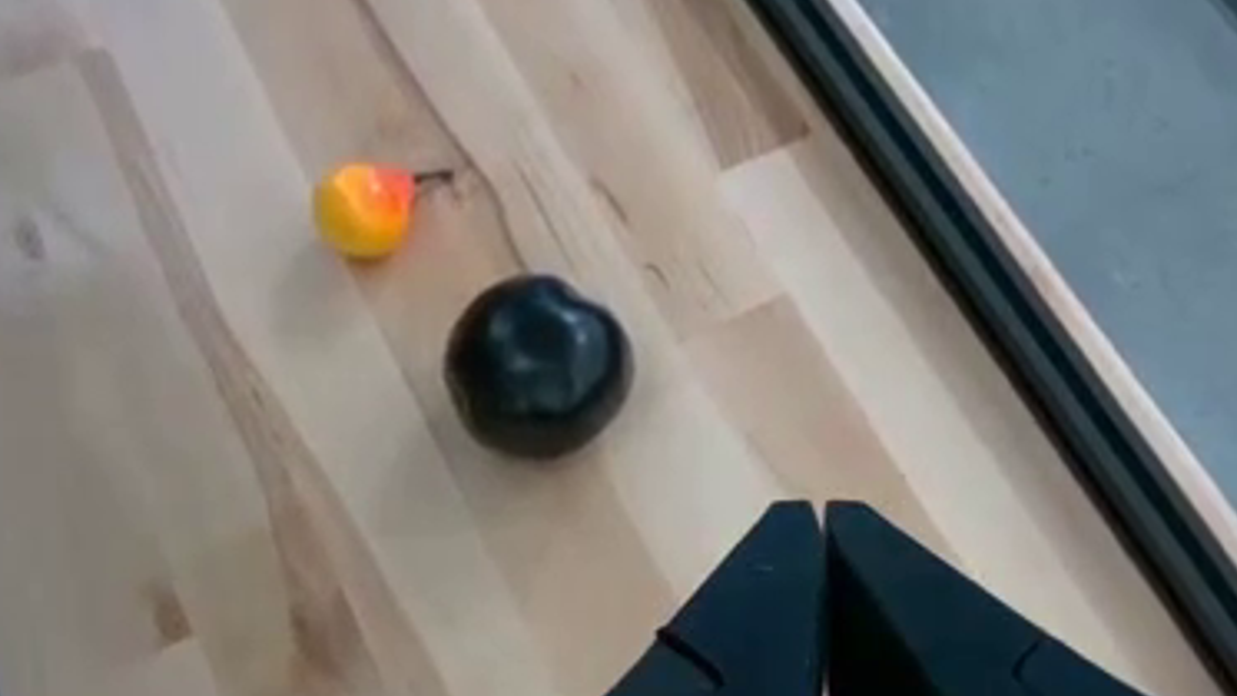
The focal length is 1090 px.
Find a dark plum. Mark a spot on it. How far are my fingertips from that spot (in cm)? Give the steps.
Where the fingertips would meet: at (846, 558), depth ≈ 10.9 cm
Dark plum: at (542, 366), depth ≈ 32.3 cm
Ahead = object depth - fingertip depth = 32.3 - 10.9 = 21.4 cm
Right of the fingertips ≈ -7.0 cm
Down from the fingertips ≈ -2.1 cm
Straight-line distance = sqrt(ahead^2 + right^2 + down^2) = sqrt(21.4^2 + (-7.0)^2 + (-2.1)^2) = 22.6 cm
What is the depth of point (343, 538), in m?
0.339
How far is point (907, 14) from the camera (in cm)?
155.9
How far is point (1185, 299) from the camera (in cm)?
141.8
